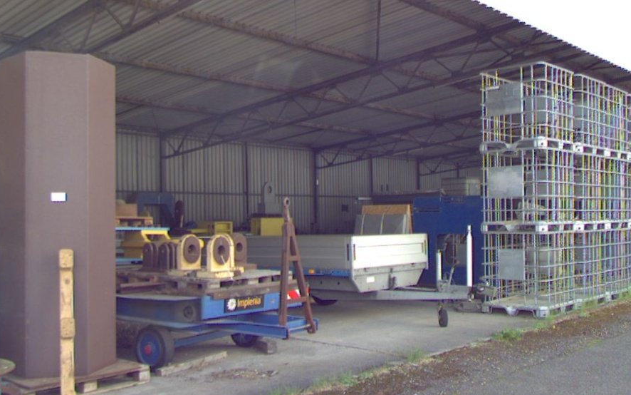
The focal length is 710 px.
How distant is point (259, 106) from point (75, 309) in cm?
1443

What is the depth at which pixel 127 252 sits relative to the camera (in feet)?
29.2

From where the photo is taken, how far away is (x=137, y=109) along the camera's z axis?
1963 centimetres

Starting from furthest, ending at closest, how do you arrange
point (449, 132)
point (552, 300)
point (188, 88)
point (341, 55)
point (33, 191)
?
1. point (449, 132)
2. point (188, 88)
3. point (341, 55)
4. point (552, 300)
5. point (33, 191)

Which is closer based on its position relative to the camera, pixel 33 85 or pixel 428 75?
pixel 33 85

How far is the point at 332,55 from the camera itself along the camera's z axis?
54.1ft

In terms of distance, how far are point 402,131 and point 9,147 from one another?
20.7 m

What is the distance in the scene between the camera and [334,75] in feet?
59.0

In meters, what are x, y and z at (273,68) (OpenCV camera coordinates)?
(-1.03, -2.99, 16.95)

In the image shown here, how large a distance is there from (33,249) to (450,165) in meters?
32.1

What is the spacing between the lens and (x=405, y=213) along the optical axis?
13.8 m

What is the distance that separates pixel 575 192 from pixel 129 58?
929 centimetres

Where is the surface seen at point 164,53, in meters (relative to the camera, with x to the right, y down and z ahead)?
(-3.24, -2.97, 15.03)

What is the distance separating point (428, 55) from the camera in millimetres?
16032

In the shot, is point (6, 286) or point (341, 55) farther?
point (341, 55)

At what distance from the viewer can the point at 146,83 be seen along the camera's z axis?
17191 millimetres

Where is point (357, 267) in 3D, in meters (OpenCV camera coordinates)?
(0.53, 0.86, 9.09)

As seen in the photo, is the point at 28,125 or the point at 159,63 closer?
the point at 28,125

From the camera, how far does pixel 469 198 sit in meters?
11.4

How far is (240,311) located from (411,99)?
632 inches

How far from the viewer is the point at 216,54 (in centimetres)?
1554

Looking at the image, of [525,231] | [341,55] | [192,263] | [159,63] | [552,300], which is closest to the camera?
[192,263]

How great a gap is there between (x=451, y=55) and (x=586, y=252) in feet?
23.3
